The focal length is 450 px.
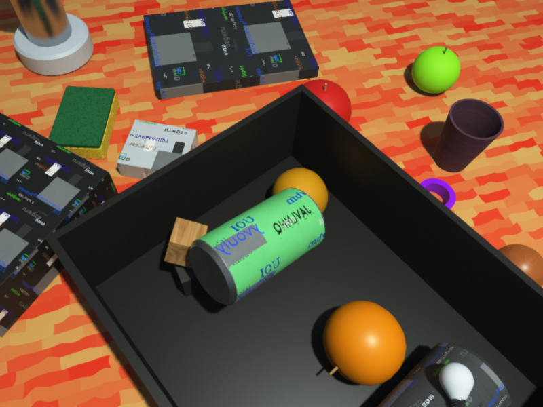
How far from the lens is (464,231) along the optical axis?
0.410 metres

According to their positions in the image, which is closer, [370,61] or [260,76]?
[260,76]

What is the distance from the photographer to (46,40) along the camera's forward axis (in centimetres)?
60.9

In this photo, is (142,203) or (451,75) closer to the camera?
(142,203)

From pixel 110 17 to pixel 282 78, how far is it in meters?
0.300

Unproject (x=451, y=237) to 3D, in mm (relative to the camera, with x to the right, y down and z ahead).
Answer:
(173, 33, 430)

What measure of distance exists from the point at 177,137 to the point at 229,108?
0.336 ft

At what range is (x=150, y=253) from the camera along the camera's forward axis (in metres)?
0.504

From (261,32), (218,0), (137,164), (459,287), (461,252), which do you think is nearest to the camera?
(461,252)

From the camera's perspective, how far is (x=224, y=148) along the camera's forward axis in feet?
1.518

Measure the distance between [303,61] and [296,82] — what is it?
0.105ft

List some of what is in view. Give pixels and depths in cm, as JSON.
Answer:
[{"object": "book", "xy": [227, 48], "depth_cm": 66.1}, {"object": "cup", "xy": [461, 144], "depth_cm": 53.7}, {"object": "cube", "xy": [183, 241], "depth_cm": 42.5}, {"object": "sponge", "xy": [85, 121], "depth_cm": 56.3}]

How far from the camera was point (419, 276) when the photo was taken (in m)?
0.510

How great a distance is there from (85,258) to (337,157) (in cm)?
28.5

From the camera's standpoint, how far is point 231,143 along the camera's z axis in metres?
0.464

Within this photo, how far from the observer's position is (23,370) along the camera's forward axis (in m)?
0.436

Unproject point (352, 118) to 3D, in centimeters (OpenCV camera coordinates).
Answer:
(11.5, -12.0, 63.1)

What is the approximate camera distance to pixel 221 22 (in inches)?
27.21
